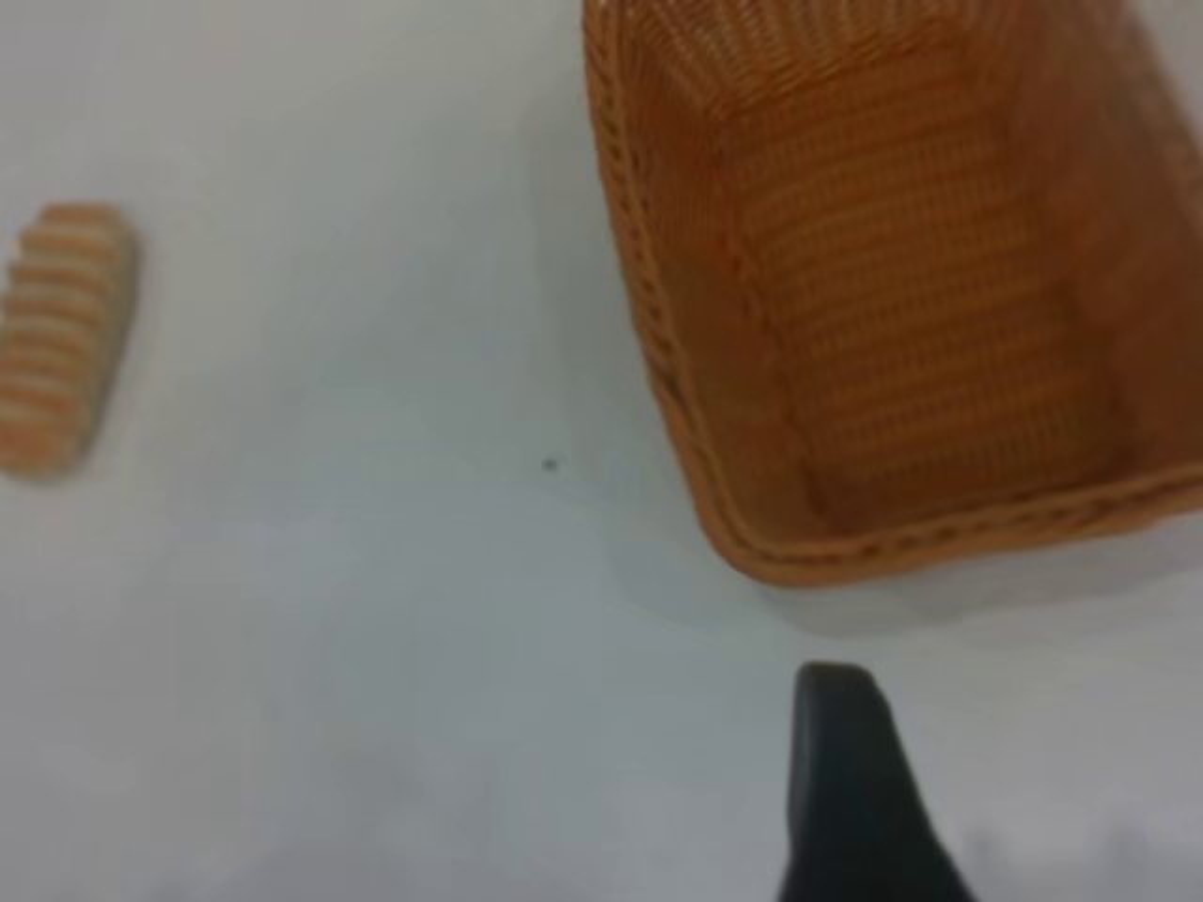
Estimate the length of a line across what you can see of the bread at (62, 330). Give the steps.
Actual size ~ 14.5 cm
Edge pixels: (33, 477), (87, 206)
Apparent size = sqrt((87 - 33)**2 + (477 - 206)**2) = 276 px
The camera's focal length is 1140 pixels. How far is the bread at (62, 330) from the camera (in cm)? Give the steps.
Depth = focal length * actual size / apparent size = 1140 * 14.5 / 276 = 59.9 cm
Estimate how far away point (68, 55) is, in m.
0.690
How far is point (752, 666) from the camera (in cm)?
45.7
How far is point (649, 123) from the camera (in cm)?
47.2
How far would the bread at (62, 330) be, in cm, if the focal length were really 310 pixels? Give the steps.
Depth = focal length * actual size / apparent size = 310 * 14.5 / 276 = 16.3 cm
